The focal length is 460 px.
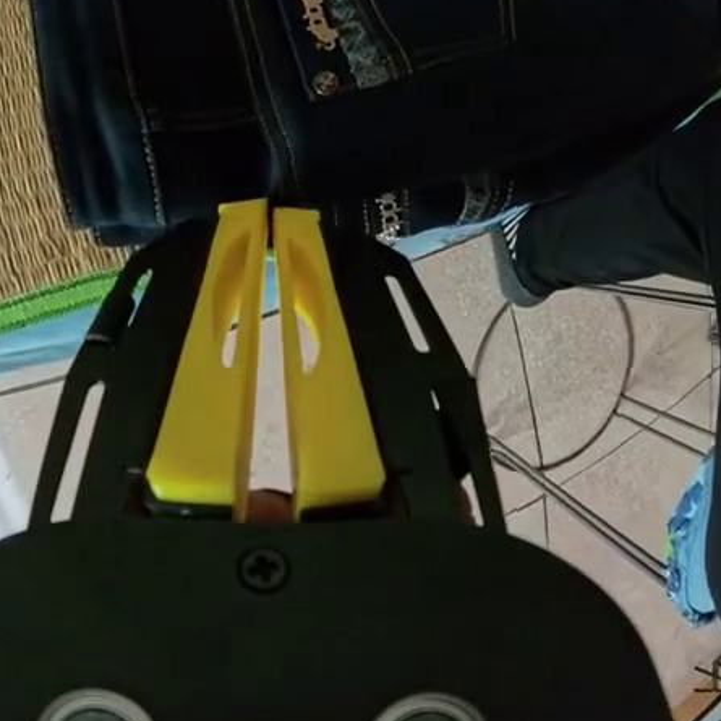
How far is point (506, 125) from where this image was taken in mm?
217

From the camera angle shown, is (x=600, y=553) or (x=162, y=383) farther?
(x=600, y=553)

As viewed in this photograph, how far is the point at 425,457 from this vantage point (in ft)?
0.248

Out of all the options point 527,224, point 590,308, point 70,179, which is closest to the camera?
point 70,179

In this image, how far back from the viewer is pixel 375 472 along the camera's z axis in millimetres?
73

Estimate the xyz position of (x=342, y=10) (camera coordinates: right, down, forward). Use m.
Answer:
(-0.002, -0.168, 0.179)

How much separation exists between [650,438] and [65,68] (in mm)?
1439

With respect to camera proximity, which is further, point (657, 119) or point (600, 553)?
point (600, 553)

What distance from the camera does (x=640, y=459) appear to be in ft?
3.887

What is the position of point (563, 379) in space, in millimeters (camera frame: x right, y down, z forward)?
(457, 63, 1011)

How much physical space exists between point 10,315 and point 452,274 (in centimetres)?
77.4

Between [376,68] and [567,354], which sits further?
[567,354]

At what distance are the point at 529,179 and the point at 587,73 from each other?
8.5cm

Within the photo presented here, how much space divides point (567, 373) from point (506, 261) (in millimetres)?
358

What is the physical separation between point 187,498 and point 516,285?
2.650 feet

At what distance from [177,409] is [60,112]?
152mm

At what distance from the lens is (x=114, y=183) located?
153mm

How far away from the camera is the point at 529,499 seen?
1105 millimetres

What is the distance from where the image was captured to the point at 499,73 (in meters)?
0.212

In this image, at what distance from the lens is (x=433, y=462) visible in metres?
0.075

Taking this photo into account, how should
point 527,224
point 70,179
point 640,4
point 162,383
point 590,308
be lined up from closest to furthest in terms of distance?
point 162,383 < point 70,179 < point 640,4 < point 527,224 < point 590,308

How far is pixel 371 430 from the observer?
7.8 cm

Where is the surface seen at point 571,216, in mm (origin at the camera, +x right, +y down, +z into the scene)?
(289, -174, 566)
